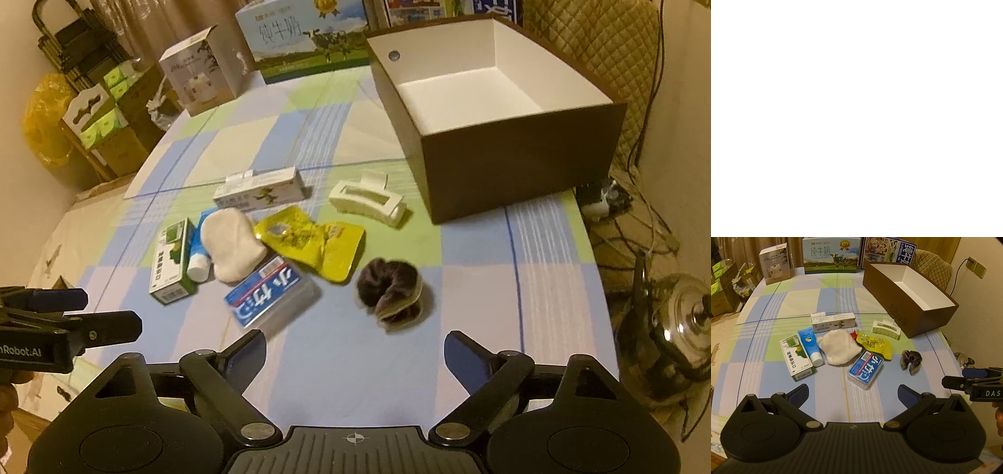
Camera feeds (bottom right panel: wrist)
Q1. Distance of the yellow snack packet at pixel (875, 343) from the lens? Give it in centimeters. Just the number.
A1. 35.0

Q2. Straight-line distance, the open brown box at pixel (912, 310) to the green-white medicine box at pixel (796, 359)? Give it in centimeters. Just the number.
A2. 33.0

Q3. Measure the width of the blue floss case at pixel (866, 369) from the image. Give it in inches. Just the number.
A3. 2.1

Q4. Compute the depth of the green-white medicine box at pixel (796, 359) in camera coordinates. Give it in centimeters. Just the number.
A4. 29.8

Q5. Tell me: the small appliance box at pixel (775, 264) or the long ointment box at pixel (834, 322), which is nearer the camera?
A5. long ointment box

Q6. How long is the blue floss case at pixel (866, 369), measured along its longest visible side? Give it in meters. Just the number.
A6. 0.083

